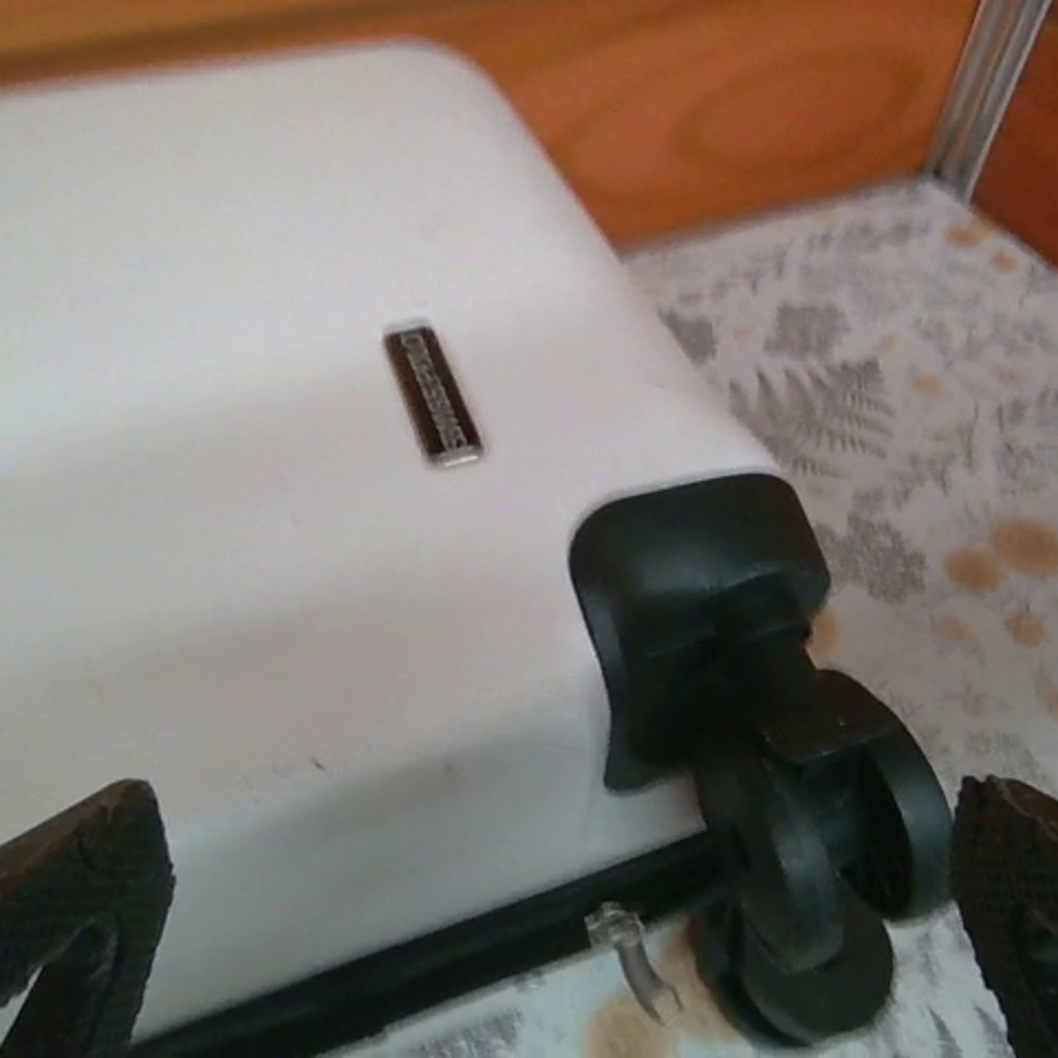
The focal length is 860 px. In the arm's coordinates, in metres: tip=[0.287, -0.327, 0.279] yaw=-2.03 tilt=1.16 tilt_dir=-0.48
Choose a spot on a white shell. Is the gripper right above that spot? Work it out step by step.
White shell: pixel (175, 441)
Where the gripper would land: (549, 965)
Gap right in the picture ≈ -0.094 m
Gap up in the picture ≈ 0.118 m
Picture right, in the arm's axes = (cos(yaw), sin(yaw)) = (cos(-2.03), sin(-2.03)) = (-0.443, -0.896)
Picture up, in the arm's axes = (-sin(yaw), cos(yaw)) = (0.896, -0.443)
Move = gap right × picture right + gap up × picture up = -0.094 × (-0.443, -0.896) + 0.118 × (0.896, -0.443) = (0.147, 0.032) m
New position = tip + move = (0.287, -0.327) + (0.147, 0.032) = (0.434, -0.295) m
Length of the move = √(0.147² + 0.032²) = 0.150 m
Lined up (within 0.02 m)? 0.150 ≥ 0.02, so no
